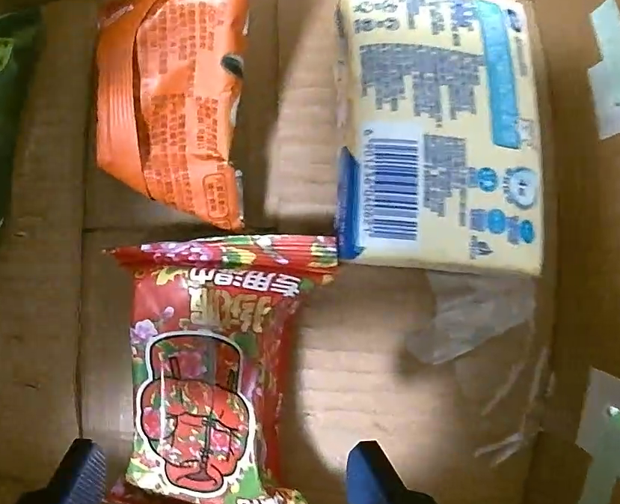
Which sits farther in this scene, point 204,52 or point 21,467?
point 21,467

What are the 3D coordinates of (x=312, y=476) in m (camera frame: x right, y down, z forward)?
(0.004, 0.088, 0.170)

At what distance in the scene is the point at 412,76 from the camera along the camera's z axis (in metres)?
0.129

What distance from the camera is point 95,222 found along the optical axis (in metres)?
0.168

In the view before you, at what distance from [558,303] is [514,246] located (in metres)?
0.066

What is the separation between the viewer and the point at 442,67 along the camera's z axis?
0.129 metres

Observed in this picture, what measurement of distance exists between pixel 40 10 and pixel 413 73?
16.1 cm

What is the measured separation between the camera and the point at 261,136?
0.548ft

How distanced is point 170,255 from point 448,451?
132 millimetres

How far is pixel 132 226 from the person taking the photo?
169mm

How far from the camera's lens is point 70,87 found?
16.8cm

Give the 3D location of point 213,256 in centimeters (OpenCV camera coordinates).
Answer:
(-2.9, 0.1, 13.8)

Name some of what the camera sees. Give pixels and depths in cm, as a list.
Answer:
- red flowered soft packet (217, 379): 13.9 cm
- orange crinkled snack bag (170, 82): 12.5 cm

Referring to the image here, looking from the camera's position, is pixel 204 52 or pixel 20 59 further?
pixel 20 59

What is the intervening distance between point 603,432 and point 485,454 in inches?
2.07

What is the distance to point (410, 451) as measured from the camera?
171 mm

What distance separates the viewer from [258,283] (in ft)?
0.459
